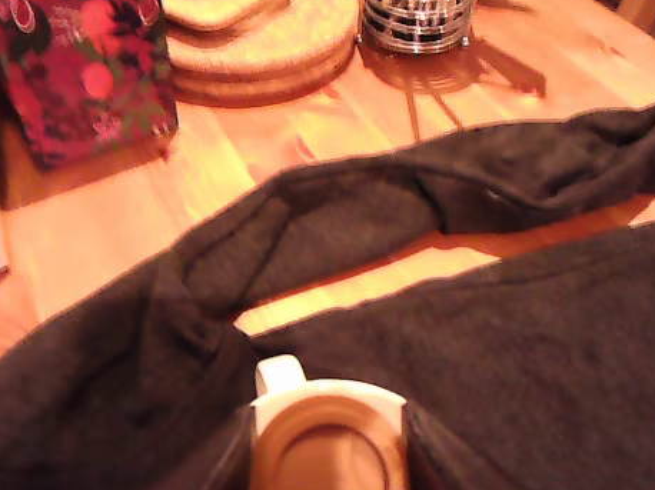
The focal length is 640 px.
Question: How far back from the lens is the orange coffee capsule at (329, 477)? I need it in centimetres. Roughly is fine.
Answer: Looks like 10 centimeters.

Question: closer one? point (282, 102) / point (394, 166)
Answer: Looks like point (394, 166).

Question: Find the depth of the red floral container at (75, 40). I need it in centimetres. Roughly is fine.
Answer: I'd say 35 centimeters.

